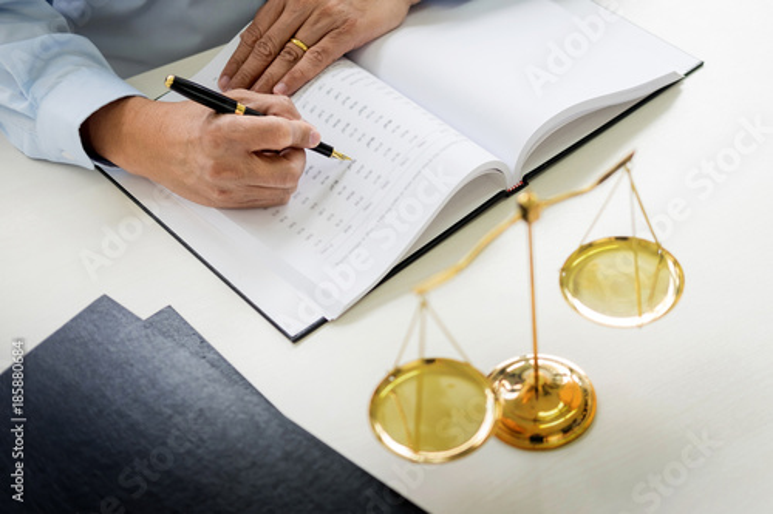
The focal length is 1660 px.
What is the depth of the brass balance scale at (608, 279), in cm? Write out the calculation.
Edges: (385, 449), (646, 211)
True span ≈ 19.0 cm
Apparent span = sqrt((646 - 385)^2 + (449 - 211)^2) = 353 px
Depth = focal length * true span / apparent span = 1660 * 19.0 / 353 = 89.3 cm
